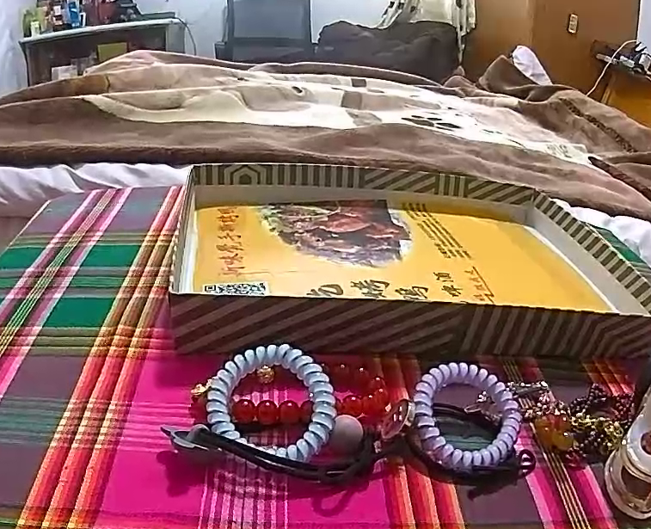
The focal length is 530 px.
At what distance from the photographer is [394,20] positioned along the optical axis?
2.567m

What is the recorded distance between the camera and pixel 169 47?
2374mm

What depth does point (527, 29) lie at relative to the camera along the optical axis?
1.988 m

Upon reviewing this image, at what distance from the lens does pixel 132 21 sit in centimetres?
238.8

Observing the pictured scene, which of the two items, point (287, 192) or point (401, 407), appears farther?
point (287, 192)

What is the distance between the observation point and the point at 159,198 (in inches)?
18.13

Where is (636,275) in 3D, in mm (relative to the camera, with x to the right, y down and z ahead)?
(232, -8, 348)

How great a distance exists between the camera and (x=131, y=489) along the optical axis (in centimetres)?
17.5

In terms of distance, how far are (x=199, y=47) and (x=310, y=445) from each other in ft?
9.187

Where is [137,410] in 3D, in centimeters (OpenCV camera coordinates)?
(-8.3, 6.3, 21.5)

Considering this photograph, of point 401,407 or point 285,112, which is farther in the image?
point 285,112

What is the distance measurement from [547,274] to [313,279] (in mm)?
193

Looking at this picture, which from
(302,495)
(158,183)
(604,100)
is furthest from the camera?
(604,100)

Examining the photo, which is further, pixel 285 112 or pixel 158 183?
pixel 285 112

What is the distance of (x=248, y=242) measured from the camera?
0.375 meters

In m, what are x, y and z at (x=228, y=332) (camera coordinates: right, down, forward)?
(-0.047, 0.033, 0.251)

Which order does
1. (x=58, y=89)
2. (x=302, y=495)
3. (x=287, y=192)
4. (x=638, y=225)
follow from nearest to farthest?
1. (x=302, y=495)
2. (x=287, y=192)
3. (x=638, y=225)
4. (x=58, y=89)

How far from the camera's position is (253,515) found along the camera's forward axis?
0.173m

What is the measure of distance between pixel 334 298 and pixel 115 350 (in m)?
0.114

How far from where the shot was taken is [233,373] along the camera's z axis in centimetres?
21.2

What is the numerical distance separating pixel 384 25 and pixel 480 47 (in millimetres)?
485

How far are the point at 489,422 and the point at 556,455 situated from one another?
0.121 feet

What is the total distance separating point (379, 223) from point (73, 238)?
9.46 inches
